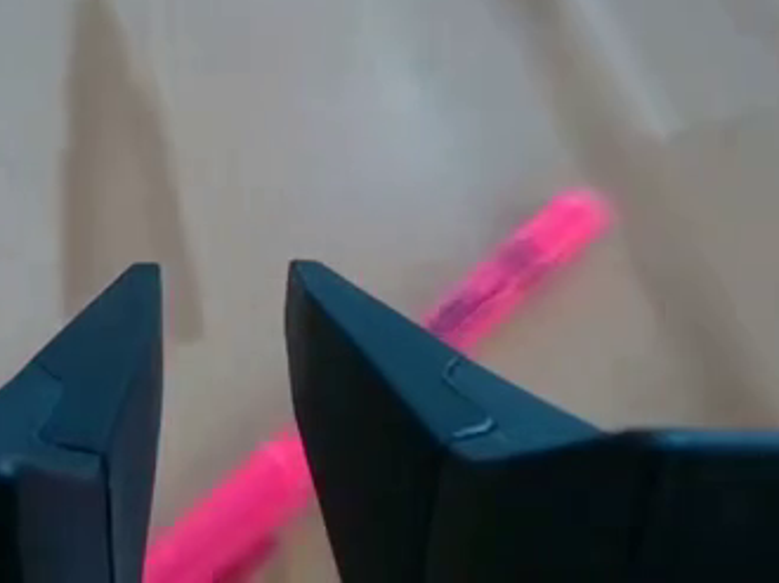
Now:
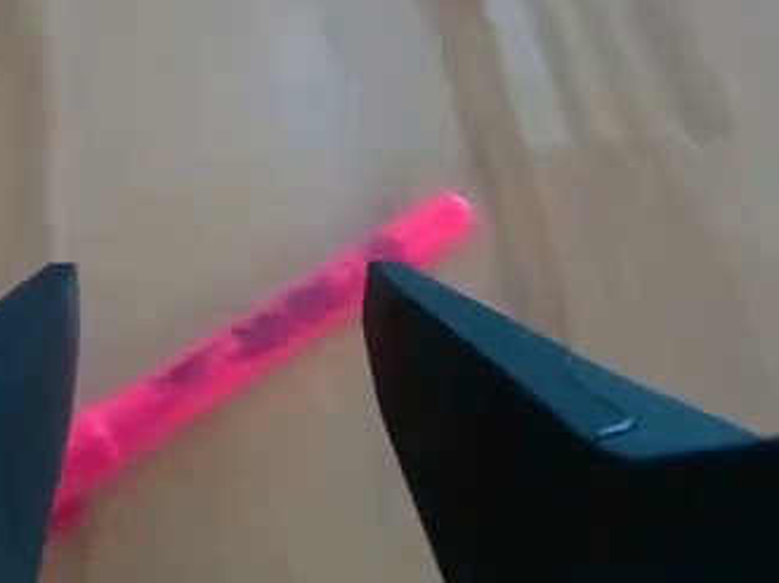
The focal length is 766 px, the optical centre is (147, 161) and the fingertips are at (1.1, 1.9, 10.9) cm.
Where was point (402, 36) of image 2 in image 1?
[489, 51]
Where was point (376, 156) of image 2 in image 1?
[490, 167]
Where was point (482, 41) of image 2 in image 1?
[566, 44]
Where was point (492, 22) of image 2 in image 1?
[572, 25]
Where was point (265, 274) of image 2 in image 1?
[410, 291]
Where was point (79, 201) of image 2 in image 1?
[217, 231]
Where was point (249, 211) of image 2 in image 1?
[380, 233]
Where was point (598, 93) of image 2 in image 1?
[698, 74]
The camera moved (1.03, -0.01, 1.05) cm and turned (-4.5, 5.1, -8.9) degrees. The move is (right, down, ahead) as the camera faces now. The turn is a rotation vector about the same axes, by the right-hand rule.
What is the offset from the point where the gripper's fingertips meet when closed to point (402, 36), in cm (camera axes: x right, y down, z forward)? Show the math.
Match in image 1: (489, 51)
Lens distortion: small
Without the rotation = (489, 51) rotated by (4.5, -5.1, 8.9) degrees = (431, 42)
Disparity in x = 431 - 402 = 29 px
Pixels from centre = 431 - 147 = 284 px
Depth = (focal length × move right - pixels from centre × move ahead) / disparity = (766 × 1.03 - 284 × 1.05) / 29 = (788.98 - 298.2) / 29 = 490.78 / 29 = 16.9 cm
Right of the camera = (x - centre x) × depth / focal length = (402 - 147) × 16.9 / 766 = 5.6 cm
Down from the camera = (y - centre y) × depth / focal length = (36 - 161) × 16.9 / 766 = -2.8 cm
Offset = (right, down, depth) - fingertips = (5.6, -2.8, 16.9) - (1.1, 1.9, 10.9) = (4.5, -4.7, 6.0) cm
Between the fingers? no
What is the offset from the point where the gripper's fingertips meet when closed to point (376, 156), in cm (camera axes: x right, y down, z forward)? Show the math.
Match in image 1: (490, 167)
Lens distortion: small
Without the rotation = (490, 167) rotated by (4.5, -5.1, 8.9) degrees = (411, 154)
Disparity in x = 411 - 376 = 35 px
Pixels from centre = 411 - 147 = 264 px
Depth = (focal length × move right - pixels from centre × move ahead) / disparity = (766 × 1.03 - 264 × 1.05) / 35 = (788.98 - 277.2) / 35 = 511.78 / 35 = 14.6 cm
Right of the camera = (x - centre x) × depth / focal length = (376 - 147) × 14.6 / 766 = 4.4 cm
Down from the camera = (y - centre y) × depth / focal length = (156 - 161) × 14.6 / 766 = -0.1 cm
Offset = (right, down, depth) - fingertips = (4.4, -0.1, 14.6) - (1.1, 1.9, 10.9) = (3.3, -2.0, 3.7) cm
Between the fingers? no
